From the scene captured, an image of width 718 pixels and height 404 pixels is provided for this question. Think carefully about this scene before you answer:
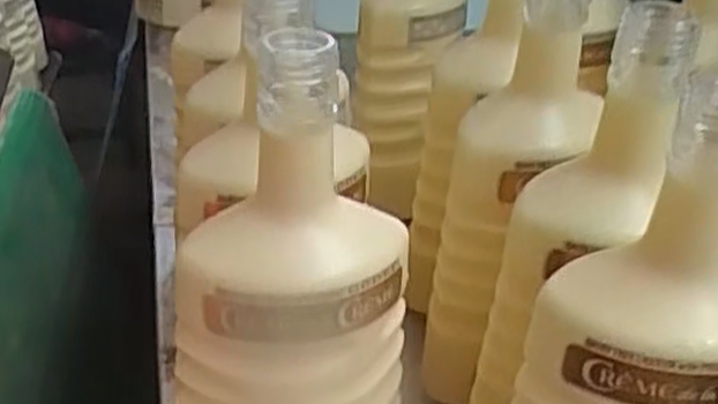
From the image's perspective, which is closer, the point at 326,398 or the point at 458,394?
the point at 326,398

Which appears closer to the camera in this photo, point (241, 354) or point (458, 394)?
point (241, 354)

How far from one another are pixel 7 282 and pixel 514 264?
455mm

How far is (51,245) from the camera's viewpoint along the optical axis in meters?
0.82

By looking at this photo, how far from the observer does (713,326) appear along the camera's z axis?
328mm

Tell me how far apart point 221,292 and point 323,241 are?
0.05 meters

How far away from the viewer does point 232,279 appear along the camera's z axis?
35.7cm

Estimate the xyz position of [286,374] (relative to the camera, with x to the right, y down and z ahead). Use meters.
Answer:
(-0.030, 0.072, 0.366)

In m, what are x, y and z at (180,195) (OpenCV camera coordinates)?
(-0.084, -0.003, 0.414)

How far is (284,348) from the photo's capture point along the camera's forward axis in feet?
1.19

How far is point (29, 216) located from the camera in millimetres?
783

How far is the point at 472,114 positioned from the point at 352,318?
0.554ft

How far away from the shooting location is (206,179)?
42.2 cm

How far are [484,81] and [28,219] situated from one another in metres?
0.47

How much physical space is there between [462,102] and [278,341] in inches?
8.26

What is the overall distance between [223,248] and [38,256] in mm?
483

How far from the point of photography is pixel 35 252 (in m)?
0.78

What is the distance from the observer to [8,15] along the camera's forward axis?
1.17 m

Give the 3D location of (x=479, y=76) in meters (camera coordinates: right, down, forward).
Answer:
(0.064, -0.068, 0.502)

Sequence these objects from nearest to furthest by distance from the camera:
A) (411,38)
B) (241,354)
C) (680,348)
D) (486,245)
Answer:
(680,348) → (241,354) → (486,245) → (411,38)

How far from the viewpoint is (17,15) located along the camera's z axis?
46.93 inches

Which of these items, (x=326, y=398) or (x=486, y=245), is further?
(x=486, y=245)

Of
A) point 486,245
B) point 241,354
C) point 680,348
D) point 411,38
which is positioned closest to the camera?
point 680,348
